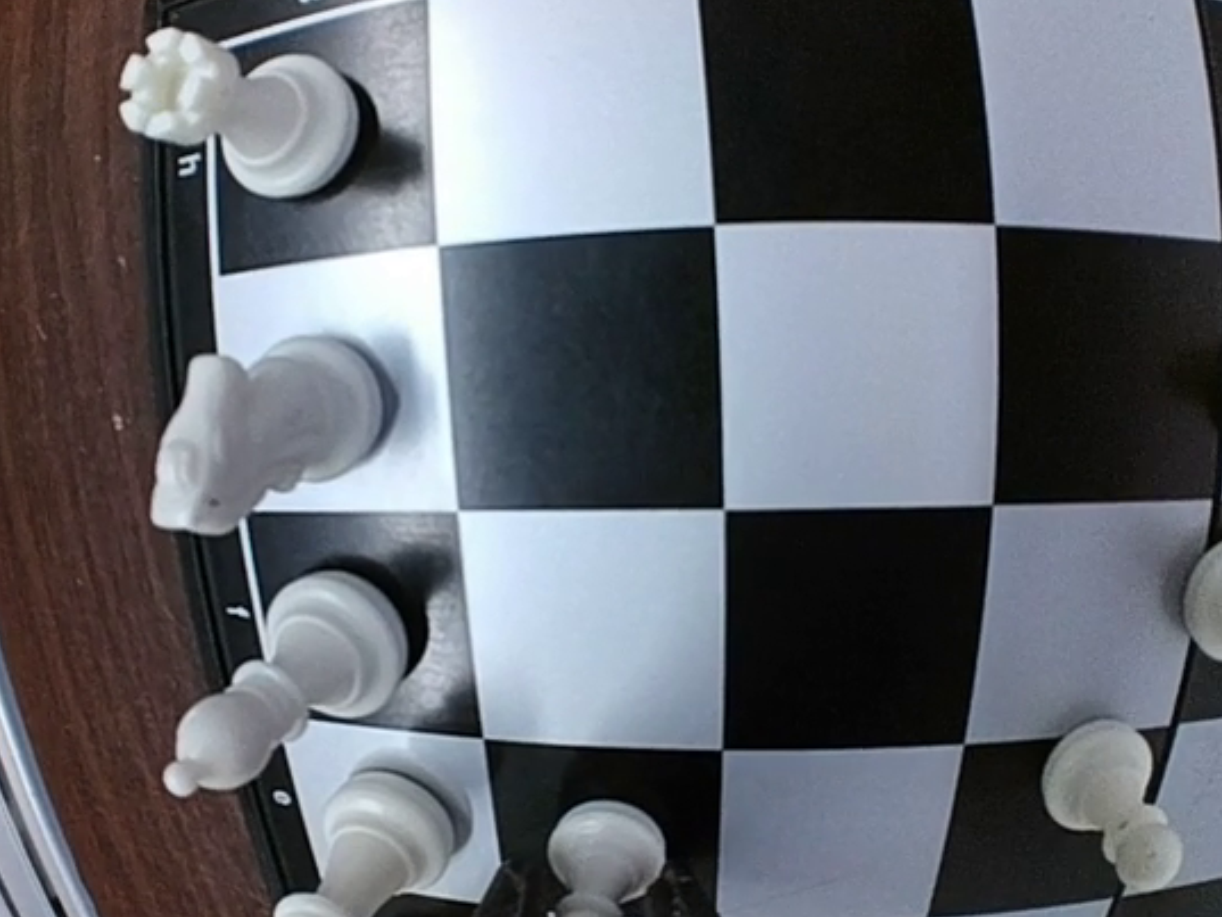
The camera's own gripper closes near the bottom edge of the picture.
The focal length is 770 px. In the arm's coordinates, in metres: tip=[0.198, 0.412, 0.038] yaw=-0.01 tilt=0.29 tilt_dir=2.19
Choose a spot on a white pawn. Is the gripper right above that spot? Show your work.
White pawn: pixel (601, 845)
Going straight down, the gripper lands at: (595, 892)
Offset right in the image ~ 0.001 m
Offset up in the image ~ 0.007 m
Image right, in the arm's axes = (cos(yaw), sin(yaw)) = (cos(-0.01), sin(-0.01)) = (1.000, -0.010)
Image up, in the arm's axes = (-sin(yaw), cos(yaw)) = (0.010, 1.000)
Move = offset right * image right + offset up * image up = 0.001 * (1.000, -0.010) + 0.007 * (0.010, 1.000) = (0.001, 0.007) m
Target = tip + move = (0.198, 0.412) + (0.001, 0.007) = (0.199, 0.419) m
Distance to move = sqrt(0.001**2 + 0.007**2) = 0.007 m
Lined up (within 0.02 m)? 0.007 < 0.02, so yes
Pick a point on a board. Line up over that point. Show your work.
Board: pixel (847, 372)
Going straight down, the gripper lands at: (595, 892)
Offset right in the image ~ 0.028 m
Offset up in the image ~ 0.066 m
Image right, in the arm's axes = (cos(yaw), sin(yaw)) = (cos(-0.01), sin(-0.01)) = (1.000, -0.010)
Image up, in the arm's axes = (-sin(yaw), cos(yaw)) = (0.010, 1.000)
Move = offset right * image right + offset up * image up = 0.028 * (1.000, -0.010) + 0.066 * (0.010, 1.000) = (0.029, 0.066) m
Target = tip + move = (0.198, 0.412) + (0.029, 0.066) = (0.227, 0.478) m
Distance to move = sqrt(0.029**2 + 0.066**2) = 0.072 m
Lined up before the move (within 0.02 m)? 0.072 >= 0.02, so no
